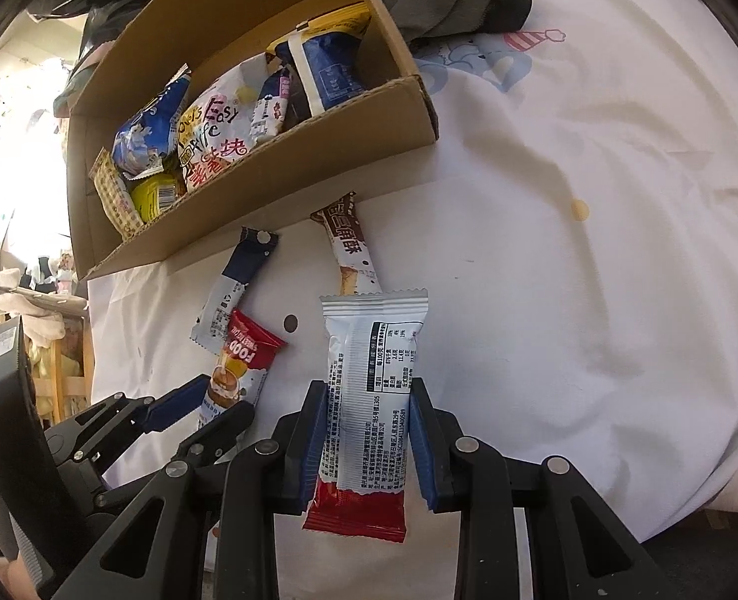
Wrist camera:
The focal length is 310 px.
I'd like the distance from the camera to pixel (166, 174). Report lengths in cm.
Estimated at 18.2 cm.
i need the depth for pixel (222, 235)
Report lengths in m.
The depth is 0.211 m.
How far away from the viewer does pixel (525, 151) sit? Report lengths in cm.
Roughly 13.3 cm from the viewpoint.
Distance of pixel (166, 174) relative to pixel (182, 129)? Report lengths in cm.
4.2 cm or so.
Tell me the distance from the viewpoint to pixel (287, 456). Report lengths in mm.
Depth: 72 mm.
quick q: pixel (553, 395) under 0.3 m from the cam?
Yes
